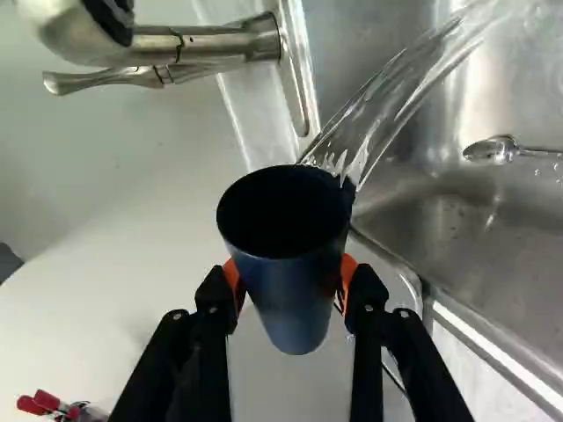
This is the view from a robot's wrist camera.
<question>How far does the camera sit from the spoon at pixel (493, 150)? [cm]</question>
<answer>27.8 cm</answer>
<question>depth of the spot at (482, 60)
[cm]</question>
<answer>25.1 cm</answer>
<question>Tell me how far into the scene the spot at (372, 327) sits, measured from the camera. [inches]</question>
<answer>4.4 in</answer>
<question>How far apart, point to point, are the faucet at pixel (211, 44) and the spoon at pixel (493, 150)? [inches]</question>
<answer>14.8 in</answer>
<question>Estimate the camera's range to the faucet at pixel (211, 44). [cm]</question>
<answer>22.1 cm</answer>
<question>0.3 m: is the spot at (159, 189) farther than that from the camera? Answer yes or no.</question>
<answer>yes</answer>
